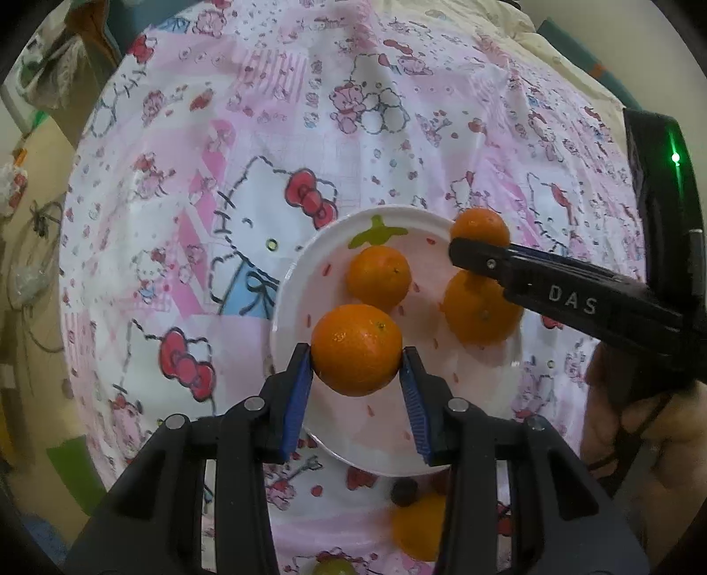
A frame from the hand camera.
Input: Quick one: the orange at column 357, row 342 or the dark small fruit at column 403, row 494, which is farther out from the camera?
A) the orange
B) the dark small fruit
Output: B
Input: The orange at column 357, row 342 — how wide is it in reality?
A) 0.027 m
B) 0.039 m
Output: B
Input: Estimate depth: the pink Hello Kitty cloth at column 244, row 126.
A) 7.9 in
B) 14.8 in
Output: A
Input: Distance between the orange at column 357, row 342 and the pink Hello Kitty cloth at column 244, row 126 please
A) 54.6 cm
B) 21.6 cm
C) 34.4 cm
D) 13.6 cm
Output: B
